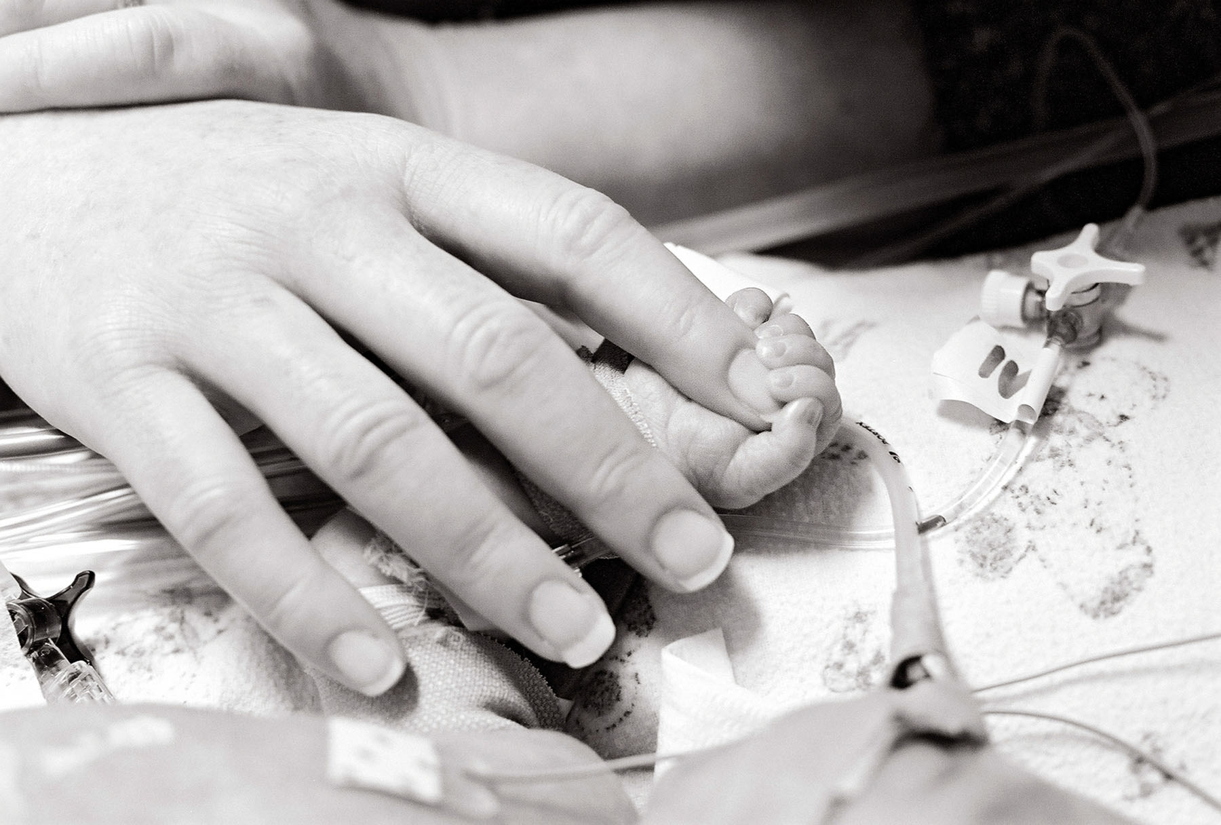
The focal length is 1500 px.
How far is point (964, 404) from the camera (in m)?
0.296
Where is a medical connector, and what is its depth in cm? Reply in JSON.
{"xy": [1059, 290], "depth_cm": 29.5}
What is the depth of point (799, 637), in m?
0.272
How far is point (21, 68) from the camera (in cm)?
29.6
